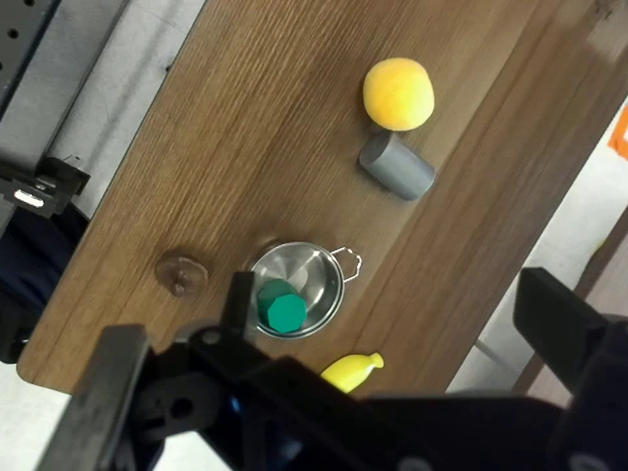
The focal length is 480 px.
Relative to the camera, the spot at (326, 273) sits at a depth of 484mm.
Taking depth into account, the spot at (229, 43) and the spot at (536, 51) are 317mm apart.
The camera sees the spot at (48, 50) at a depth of 353mm.
